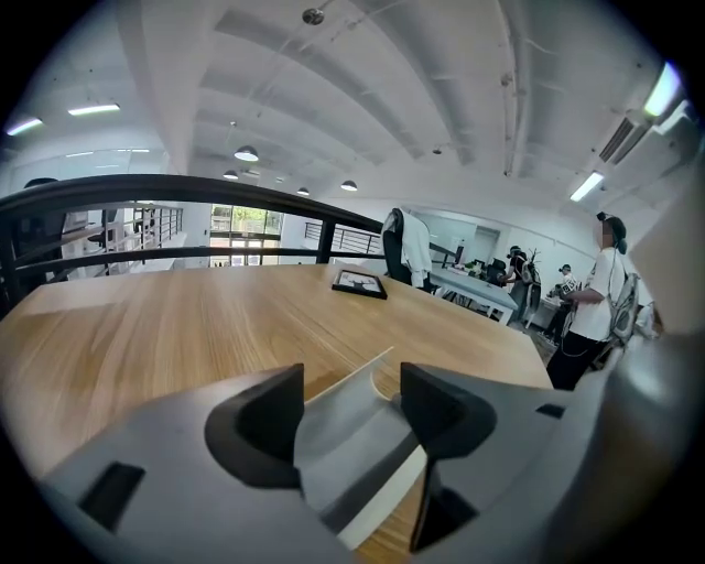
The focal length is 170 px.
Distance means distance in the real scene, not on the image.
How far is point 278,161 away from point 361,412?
7003 millimetres

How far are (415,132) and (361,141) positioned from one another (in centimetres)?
159.7

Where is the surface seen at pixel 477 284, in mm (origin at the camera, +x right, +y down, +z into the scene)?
(1133, 17, 1306)

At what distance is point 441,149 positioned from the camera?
10.388 feet

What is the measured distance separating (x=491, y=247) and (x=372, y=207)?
4117 millimetres

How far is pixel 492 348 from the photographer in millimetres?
285

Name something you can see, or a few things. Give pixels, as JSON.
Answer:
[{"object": "black railing", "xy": [165, 190]}, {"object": "standing person", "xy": [602, 291]}]

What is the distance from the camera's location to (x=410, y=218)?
0.878m

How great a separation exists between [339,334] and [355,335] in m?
0.025

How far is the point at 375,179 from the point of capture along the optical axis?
17.122 feet

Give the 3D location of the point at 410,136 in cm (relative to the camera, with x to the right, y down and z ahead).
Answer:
(141.1, -360.1, 316.9)

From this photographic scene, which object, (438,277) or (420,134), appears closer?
(438,277)

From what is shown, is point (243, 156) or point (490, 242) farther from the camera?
point (490, 242)

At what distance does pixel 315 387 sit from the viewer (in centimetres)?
15.6

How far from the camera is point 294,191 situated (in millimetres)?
5811

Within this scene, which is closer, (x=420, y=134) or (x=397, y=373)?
(x=397, y=373)

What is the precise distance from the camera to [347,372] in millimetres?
186

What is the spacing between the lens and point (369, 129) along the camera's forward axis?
329.3 centimetres
